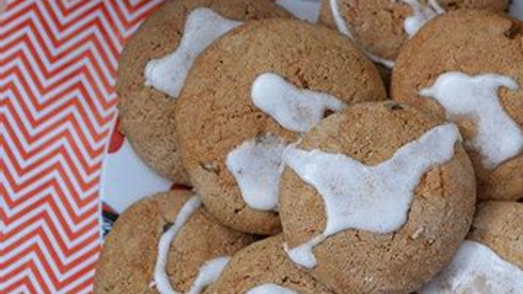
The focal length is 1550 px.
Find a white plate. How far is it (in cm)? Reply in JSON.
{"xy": [302, 0], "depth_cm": 60.7}
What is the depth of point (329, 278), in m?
0.525
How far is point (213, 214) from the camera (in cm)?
55.7
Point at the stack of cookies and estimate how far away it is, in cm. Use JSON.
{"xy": [370, 203], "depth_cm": 51.9}
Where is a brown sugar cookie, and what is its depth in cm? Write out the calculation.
Position in the image: (262, 111)
Endpoints: (200, 194), (325, 28)
Size in the image = √((325 - 200)² + (194 - 28)²) = 208 px
True size ≈ 7.4 cm
Depth = focal length × true size / size in the image = 1550 × 7.4 / 208 = 55.1 cm
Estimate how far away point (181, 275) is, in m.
0.558
